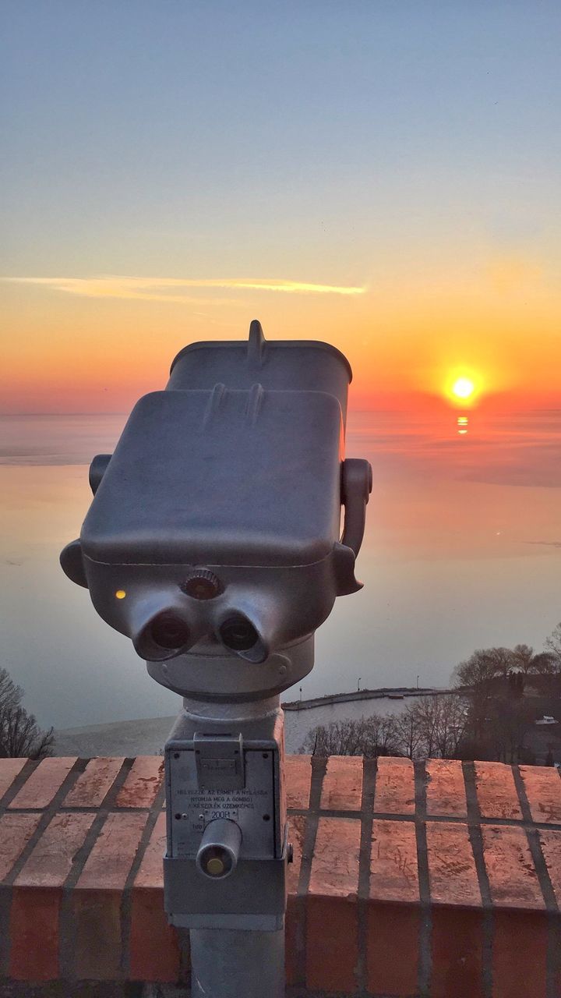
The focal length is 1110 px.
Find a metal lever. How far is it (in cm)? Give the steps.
Position in the image: (355, 500)
Endpoints: (354, 553), (357, 457)
Apparent size = √((357 − 354)² + (553 − 457)²) = 96 px
Physical size ≈ 12.0 cm
Depth = focal length × physical size ÷ apparent size = 1110 × 12.0 ÷ 96 = 138.8 cm
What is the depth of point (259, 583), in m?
1.224
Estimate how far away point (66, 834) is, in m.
1.729
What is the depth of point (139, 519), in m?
1.240
